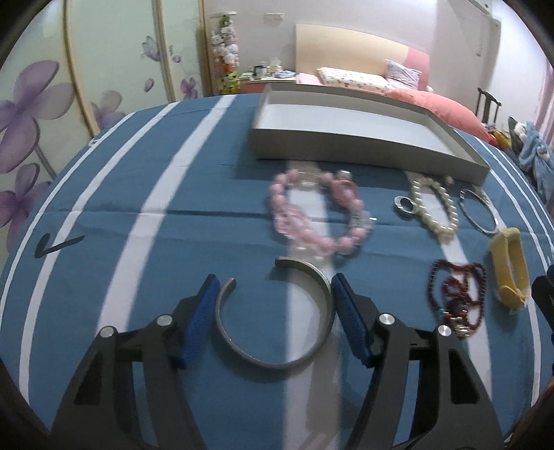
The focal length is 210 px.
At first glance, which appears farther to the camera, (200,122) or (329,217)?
(200,122)

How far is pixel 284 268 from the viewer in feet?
0.436

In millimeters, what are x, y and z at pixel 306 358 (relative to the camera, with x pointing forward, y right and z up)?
(95, 15, -69)

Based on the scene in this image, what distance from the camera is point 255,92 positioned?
164.2 centimetres

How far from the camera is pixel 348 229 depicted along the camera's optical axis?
15.2cm

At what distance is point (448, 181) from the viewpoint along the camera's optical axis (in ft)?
0.614

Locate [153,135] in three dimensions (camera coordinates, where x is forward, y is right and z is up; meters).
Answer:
(0.270, -0.193, 0.141)

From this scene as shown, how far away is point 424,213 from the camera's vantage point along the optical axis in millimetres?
154

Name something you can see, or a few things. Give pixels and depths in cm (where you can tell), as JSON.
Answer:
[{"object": "silver ring", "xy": [405, 206]}, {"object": "thin silver bangle", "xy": [480, 211]}, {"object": "pink bead bracelet", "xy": [312, 222]}, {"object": "silver open cuff bangle", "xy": [277, 360]}, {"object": "grey empty tray", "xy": [364, 152], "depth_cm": 19.2}, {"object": "pearl bracelet", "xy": [436, 208]}]

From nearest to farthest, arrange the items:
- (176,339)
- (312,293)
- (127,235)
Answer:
(176,339)
(312,293)
(127,235)

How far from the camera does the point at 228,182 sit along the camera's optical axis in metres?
0.187

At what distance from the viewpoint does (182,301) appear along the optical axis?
0.083m

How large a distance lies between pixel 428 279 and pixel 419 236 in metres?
0.040

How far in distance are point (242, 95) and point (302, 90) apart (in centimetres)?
12.9

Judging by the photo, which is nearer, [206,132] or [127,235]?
[127,235]

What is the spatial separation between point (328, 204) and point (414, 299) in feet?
0.329

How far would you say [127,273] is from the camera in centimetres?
12.7

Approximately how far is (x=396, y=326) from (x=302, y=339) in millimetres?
56
